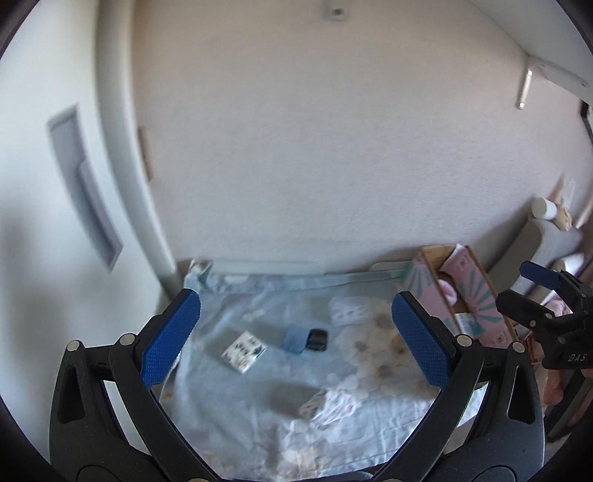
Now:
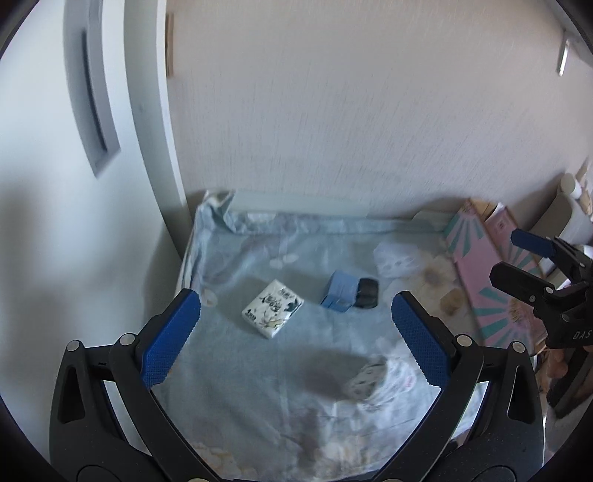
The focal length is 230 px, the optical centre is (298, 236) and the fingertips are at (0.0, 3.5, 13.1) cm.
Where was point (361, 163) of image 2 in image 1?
[312, 234]
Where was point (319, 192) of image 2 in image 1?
[281, 257]
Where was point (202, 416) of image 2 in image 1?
[195, 428]
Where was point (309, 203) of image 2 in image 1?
[274, 266]
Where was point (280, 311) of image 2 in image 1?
[248, 354]
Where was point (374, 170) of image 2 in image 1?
[324, 238]
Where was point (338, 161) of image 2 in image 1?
[292, 235]
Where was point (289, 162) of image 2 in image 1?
[252, 241]
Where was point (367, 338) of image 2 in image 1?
[319, 374]
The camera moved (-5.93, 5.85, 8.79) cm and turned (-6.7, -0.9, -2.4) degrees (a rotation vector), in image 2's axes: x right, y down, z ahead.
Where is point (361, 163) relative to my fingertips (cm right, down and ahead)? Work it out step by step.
In image 1: (312, 234)
Lens distortion: too large to triangulate
Estimated depth ≈ 30.7 cm
Right of the camera ≈ 9.1 cm
Down from the camera ≈ -10.3 cm
From the fingertips = (right, down, depth) - fingertips = (9.1, -10.3, 30.7) - (0.0, 3.5, 13.1) = (9.1, -13.8, 17.6) cm
Between the fingers? no
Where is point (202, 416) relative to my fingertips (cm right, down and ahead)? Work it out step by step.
In image 1: (195, 428)
Lens distortion: too large to triangulate
Estimated depth ≈ 18.1 cm
Right of the camera ≈ -10.8 cm
Down from the camera ≈ 20.5 cm
From the fingertips = (right, down, depth) - fingertips = (-10.8, 20.5, 18.1) - (0.0, 3.5, 13.1) = (-10.8, 17.0, 5.0) cm
Between the fingers? no
